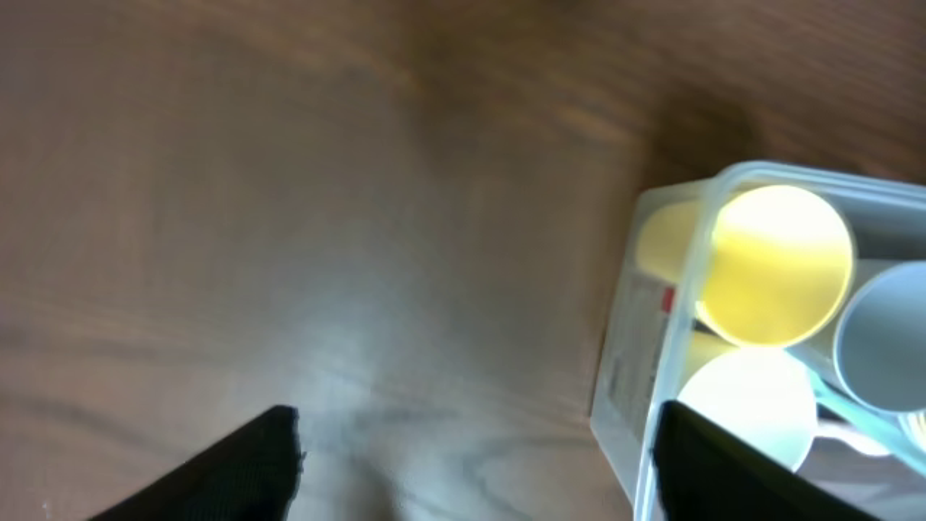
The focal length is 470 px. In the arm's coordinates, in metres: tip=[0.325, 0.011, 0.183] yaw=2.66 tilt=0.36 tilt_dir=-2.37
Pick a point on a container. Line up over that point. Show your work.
Container: pixel (878, 204)
Going straight down, the gripper lands at: (428, 279)
Error right in the picture ≈ 0.201 m
Error up in the picture ≈ 0.047 m
Picture right, in the arm's axes = (cos(yaw), sin(yaw)) = (cos(2.66), sin(2.66)) = (-0.886, 0.463)
Picture up, in the arm's axes = (-sin(yaw), cos(yaw)) = (-0.463, -0.886)
Move = error right × picture right + error up × picture up = 0.201 × (-0.886, 0.463) + 0.047 × (-0.463, -0.886) = (-0.200, 0.051) m
Goal = tip + move = (0.325, 0.011) + (-0.200, 0.051) = (0.125, 0.062) m
Distance to move = √((-0.200)² + 0.051²) = 0.206 m
Already lined up (within 0.02 m)? 0.206 ≥ 0.02, so no
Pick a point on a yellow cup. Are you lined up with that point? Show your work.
Yellow cup: pixel (783, 259)
Going straight down, the gripper lands at: (428, 279)
Error right in the picture ≈ 0.176 m
Error up in the picture ≈ 0.020 m
Picture right, in the arm's axes = (cos(yaw), sin(yaw)) = (cos(2.66), sin(2.66)) = (-0.886, 0.463)
Picture up, in the arm's axes = (-sin(yaw), cos(yaw)) = (-0.463, -0.886)
Move = error right × picture right + error up × picture up = 0.176 × (-0.886, 0.463) + 0.020 × (-0.463, -0.886) = (-0.165, 0.064) m
Goal = tip + move = (0.325, 0.011) + (-0.165, 0.064) = (0.160, 0.075) m
Distance to move = √((-0.165)² + 0.064²) = 0.177 m
Lined up (within 0.02 m)? 0.177 ≥ 0.02, so no
